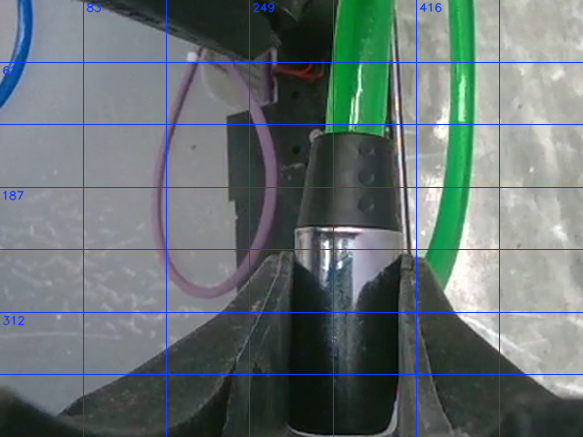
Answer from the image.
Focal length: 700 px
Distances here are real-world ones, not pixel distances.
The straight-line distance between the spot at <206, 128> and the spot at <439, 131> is 18.3 cm.
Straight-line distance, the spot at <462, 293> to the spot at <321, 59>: 18.6 cm.
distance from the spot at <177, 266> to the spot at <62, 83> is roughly 21.3 cm
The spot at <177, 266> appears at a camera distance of 52.8 cm.
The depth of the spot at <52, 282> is 59.1 cm.
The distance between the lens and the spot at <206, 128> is 53.6 cm.
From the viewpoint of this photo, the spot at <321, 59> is 48.1 cm away.
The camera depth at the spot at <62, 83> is 62.7 cm.
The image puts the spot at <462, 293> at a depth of 42.1 cm.
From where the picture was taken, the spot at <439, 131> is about 44.6 cm away.
